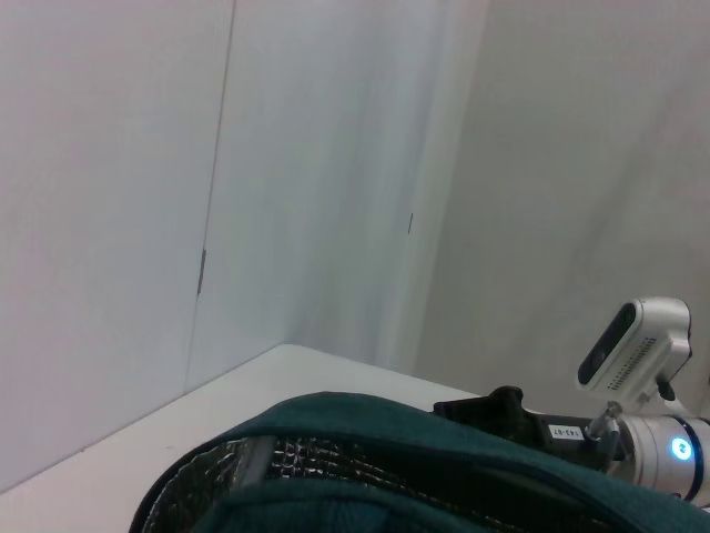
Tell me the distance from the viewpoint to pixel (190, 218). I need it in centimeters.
57.4cm.
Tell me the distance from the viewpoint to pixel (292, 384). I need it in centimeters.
73.5cm.
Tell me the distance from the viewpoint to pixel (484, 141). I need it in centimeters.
151.6cm.
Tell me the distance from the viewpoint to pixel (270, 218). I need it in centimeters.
71.6cm.
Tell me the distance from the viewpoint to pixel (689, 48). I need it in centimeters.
134.5cm.
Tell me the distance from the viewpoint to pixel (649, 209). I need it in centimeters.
140.4cm.
